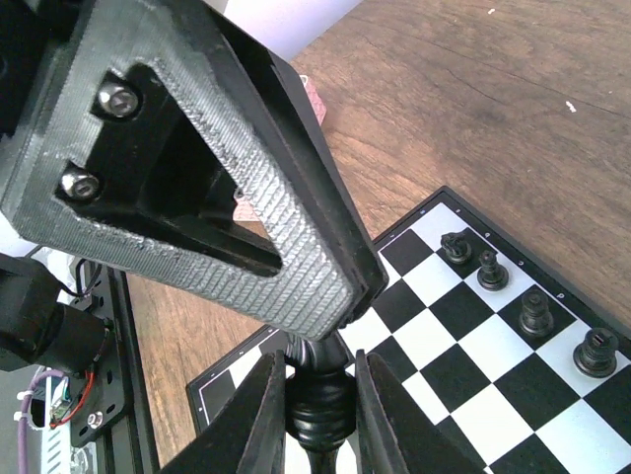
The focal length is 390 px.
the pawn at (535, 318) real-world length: 2.9 centimeters.
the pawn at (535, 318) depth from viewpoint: 22.4 centimeters.
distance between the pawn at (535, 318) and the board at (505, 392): 4.7 centimeters.
